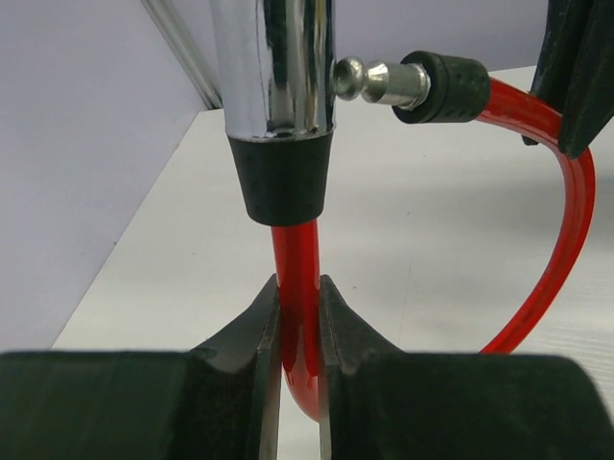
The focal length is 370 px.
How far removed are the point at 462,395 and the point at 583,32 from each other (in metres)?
0.155

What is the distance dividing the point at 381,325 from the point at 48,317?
1.455 ft

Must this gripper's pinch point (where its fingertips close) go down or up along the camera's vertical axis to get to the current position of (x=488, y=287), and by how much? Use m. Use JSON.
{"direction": "down", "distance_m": 0.031}

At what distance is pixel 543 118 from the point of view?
5.17 inches

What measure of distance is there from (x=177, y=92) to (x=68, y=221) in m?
0.321

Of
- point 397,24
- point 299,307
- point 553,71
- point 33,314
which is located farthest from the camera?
point 397,24

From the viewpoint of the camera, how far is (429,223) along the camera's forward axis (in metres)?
0.417

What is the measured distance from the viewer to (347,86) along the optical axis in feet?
0.275

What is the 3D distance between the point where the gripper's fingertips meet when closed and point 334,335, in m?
0.064

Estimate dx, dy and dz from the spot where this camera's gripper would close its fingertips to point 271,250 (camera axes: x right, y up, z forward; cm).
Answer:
(-4.4, -0.1, 32.4)

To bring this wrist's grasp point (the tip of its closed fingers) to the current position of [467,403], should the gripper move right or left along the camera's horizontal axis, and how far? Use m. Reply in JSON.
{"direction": "right", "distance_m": 0.017}

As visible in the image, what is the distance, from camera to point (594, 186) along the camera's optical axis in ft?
0.578

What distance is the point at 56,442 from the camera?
30mm

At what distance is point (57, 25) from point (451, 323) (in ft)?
2.019

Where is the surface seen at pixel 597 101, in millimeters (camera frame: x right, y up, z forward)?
(106, 49, 135)

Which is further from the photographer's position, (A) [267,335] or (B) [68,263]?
(B) [68,263]

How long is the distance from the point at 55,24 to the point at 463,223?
22.93 inches

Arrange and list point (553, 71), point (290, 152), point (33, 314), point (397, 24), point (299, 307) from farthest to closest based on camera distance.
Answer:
point (397, 24)
point (33, 314)
point (553, 71)
point (299, 307)
point (290, 152)

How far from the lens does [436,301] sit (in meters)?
0.363

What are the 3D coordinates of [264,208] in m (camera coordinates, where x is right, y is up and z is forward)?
(-0.011, 0.006, 0.090)

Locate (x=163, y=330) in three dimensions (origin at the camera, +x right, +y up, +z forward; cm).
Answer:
(-17.9, -11.7, 45.6)

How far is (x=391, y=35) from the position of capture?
1.913 ft

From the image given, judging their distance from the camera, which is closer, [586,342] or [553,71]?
[553,71]

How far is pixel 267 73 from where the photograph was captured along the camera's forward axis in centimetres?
7.2

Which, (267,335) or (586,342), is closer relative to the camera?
(267,335)

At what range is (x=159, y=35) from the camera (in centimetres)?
65.6

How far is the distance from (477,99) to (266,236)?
40.4 centimetres
